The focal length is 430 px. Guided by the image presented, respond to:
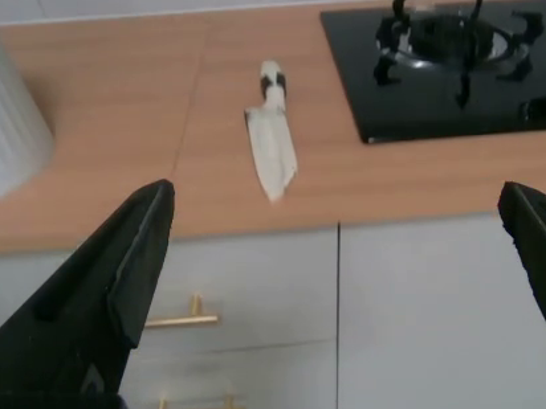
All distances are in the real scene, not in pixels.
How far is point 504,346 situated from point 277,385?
32.6 cm

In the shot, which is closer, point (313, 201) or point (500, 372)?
point (313, 201)

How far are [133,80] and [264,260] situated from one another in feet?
1.094

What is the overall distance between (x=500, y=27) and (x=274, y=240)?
0.489 metres

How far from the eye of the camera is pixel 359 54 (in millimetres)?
582

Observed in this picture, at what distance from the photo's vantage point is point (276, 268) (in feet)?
1.379

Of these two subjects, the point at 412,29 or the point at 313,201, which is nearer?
the point at 313,201

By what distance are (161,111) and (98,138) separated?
0.249 feet

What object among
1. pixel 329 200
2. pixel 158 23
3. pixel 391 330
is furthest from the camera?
pixel 158 23

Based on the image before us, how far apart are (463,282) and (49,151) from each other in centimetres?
45.8

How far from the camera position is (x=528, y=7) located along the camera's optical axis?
2.236ft

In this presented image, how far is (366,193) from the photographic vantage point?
37.8 cm

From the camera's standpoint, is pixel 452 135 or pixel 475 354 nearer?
pixel 452 135

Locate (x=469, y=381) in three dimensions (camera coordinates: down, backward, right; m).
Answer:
(0.286, -0.667, 0.316)

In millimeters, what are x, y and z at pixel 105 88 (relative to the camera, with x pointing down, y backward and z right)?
(-151, -578, -216)

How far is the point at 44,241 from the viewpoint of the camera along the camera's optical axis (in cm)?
37.0

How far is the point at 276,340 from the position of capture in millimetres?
529

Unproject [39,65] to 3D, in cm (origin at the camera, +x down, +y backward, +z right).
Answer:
(-20.4, -65.8, -34.0)

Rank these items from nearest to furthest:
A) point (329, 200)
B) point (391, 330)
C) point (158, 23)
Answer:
point (329, 200), point (391, 330), point (158, 23)

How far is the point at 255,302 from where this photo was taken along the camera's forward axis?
463 mm

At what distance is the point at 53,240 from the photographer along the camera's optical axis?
37.0 cm

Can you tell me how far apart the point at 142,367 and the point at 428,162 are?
42.2 cm

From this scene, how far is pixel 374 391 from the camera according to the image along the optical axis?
26.08 inches
